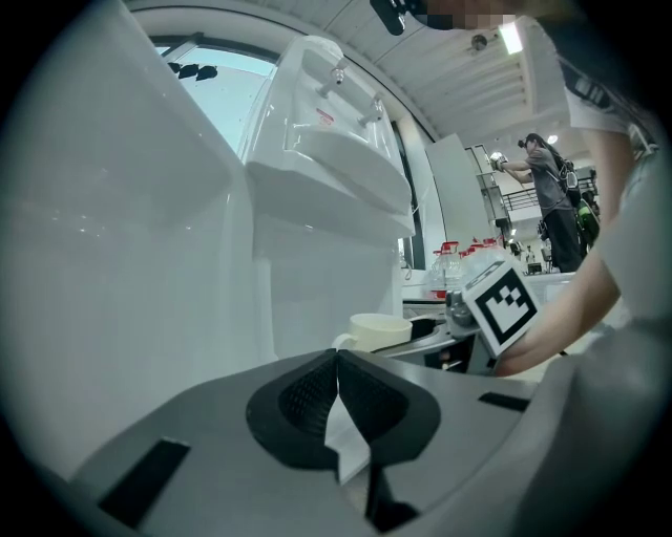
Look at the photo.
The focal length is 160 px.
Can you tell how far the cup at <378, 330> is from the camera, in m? 0.161 meters
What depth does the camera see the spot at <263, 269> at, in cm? 13.4 centimeters
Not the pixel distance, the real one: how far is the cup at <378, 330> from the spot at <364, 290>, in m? 0.090 meters
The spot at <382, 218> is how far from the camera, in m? 0.213 meters
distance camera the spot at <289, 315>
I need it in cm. 15.7 centimeters
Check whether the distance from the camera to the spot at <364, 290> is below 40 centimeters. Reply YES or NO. YES
